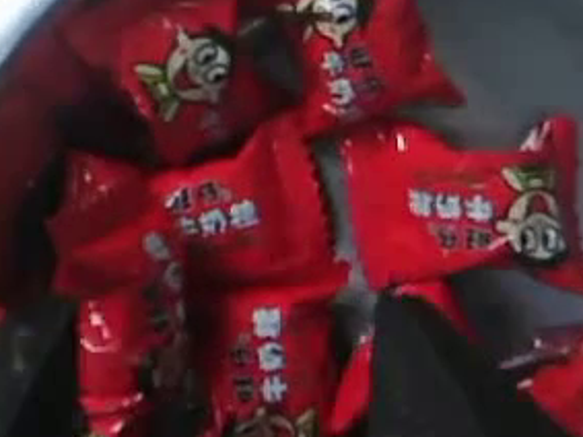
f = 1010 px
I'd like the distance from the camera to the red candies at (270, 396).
~15.8 cm
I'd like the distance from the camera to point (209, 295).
~16.1 cm
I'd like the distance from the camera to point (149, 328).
~15.3 cm
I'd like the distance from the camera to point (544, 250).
~15.8 cm
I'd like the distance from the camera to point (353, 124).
~16.4 cm
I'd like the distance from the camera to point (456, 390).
~9.6 cm
